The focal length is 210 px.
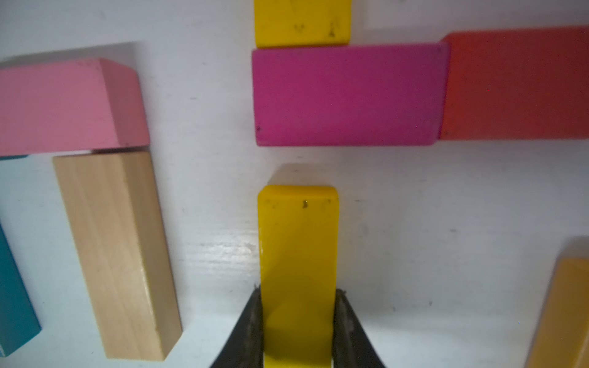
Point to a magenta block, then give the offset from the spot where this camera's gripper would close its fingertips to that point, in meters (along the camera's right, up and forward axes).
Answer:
(347, 96), offset (0.012, 0.077, -0.027)

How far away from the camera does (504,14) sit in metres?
0.071

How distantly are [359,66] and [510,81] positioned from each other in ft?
0.146

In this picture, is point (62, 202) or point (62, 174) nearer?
point (62, 174)

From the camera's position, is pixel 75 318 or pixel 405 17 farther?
pixel 75 318

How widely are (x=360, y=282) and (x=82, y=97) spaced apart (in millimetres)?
128

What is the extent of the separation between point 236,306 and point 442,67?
0.125 metres

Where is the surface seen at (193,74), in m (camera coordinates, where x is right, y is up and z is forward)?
(-0.040, 0.040, 0.082)

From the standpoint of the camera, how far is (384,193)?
0.085 metres

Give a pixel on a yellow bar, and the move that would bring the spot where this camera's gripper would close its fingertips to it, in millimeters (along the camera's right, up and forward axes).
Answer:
(302, 22), offset (-3, 97, -31)

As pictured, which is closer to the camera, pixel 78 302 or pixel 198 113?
pixel 198 113

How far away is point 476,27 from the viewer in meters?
0.072

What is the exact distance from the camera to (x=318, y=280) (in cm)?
7.9

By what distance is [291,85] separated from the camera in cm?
6.8

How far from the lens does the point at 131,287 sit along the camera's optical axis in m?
0.089

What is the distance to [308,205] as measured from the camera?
0.243 feet

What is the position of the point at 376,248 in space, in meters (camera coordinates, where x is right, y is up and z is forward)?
(0.036, -0.026, 0.090)

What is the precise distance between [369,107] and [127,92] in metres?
0.090

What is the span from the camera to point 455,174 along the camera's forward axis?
0.081 m
